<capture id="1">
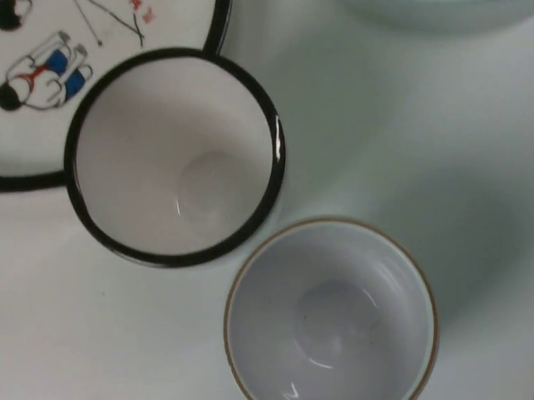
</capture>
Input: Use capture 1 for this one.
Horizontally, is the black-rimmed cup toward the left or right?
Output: left
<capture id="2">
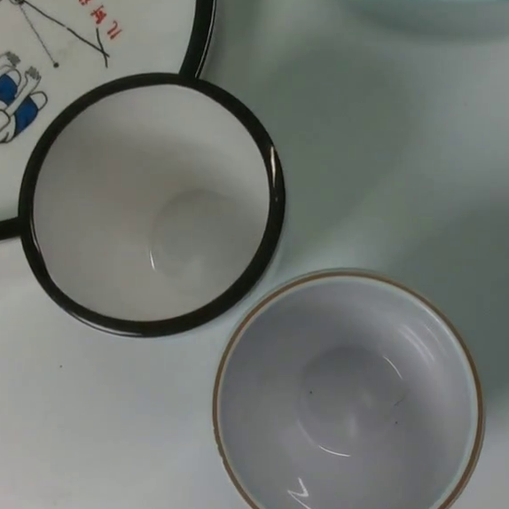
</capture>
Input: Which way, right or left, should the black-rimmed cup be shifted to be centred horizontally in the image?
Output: right
